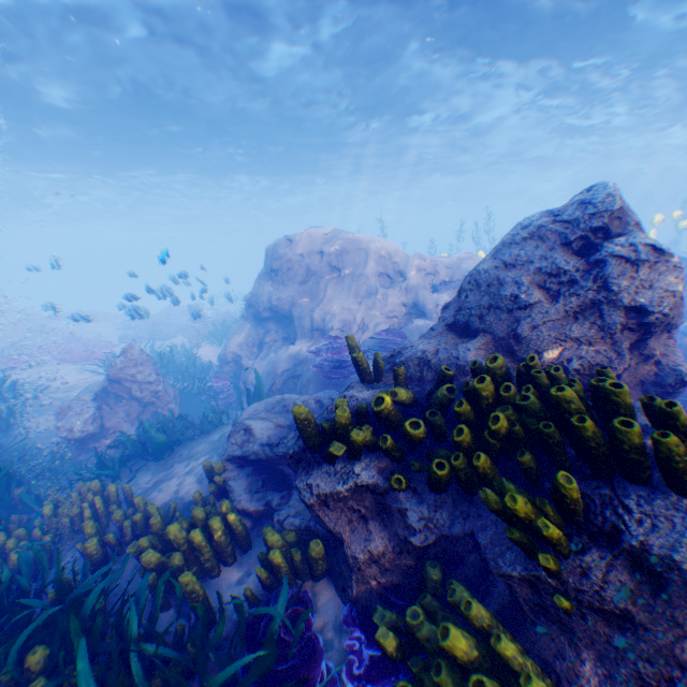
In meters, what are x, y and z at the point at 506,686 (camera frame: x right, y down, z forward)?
(1.10, 2.32, 2.33)

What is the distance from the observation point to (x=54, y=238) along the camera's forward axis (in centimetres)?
6562

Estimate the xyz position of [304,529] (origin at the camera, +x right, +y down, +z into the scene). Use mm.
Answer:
(-441, 2098, 3869)

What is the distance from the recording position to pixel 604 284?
11.1 ft

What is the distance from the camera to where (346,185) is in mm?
36094

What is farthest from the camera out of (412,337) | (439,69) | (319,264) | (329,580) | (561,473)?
(439,69)

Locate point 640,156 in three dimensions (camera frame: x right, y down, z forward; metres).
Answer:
(26.91, -16.98, 31.14)

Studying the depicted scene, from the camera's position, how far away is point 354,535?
324 centimetres

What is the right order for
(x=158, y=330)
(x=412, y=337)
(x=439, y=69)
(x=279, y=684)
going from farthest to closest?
1. (x=158, y=330)
2. (x=439, y=69)
3. (x=412, y=337)
4. (x=279, y=684)

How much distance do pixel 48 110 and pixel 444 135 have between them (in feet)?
75.6

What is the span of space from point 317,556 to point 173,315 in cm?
2875

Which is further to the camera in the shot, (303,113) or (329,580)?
(303,113)

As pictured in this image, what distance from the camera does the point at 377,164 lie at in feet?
97.0

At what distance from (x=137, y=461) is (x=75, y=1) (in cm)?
1436

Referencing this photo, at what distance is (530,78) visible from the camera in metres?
16.9

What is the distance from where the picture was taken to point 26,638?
2.72 meters

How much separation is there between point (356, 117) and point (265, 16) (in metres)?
9.19

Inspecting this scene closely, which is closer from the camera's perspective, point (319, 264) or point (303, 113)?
point (319, 264)

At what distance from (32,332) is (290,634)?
85.2ft

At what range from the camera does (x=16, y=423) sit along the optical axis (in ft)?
31.9

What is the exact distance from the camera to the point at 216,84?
15945 millimetres

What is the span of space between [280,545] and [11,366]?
17.9 meters

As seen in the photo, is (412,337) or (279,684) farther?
(412,337)
